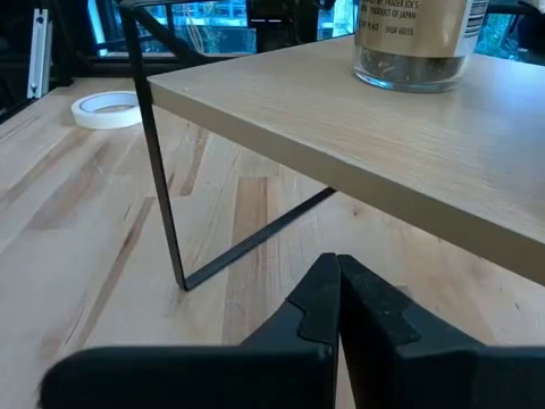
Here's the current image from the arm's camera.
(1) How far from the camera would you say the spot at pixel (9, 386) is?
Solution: 0.215 meters
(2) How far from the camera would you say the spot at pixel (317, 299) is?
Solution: 0.073 meters
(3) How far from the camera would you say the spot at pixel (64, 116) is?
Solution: 0.534 meters
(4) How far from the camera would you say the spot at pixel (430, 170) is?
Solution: 0.113 meters
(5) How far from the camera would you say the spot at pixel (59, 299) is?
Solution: 0.265 meters
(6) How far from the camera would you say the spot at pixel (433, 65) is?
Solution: 0.167 meters
